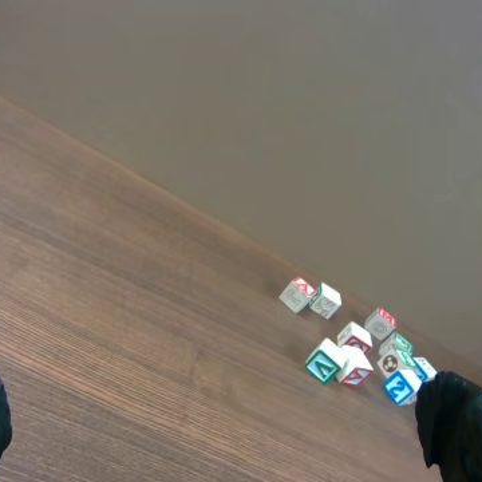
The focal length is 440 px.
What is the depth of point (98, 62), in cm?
55.4
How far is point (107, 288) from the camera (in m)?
0.384
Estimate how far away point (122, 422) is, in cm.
28.6
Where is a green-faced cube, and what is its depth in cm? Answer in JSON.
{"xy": [396, 342], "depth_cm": 56.6}
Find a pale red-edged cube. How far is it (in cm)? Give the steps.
Position in the image: (355, 336)
Edge pixels: (342, 331), (372, 346)
Apparent size = sqrt((372 - 342)^2 + (346 - 331)^2) = 34 px
True size: about 3.8 cm
Distance = focal length * true size / apparent size = 440 * 3.8 / 34 = 49.2 cm
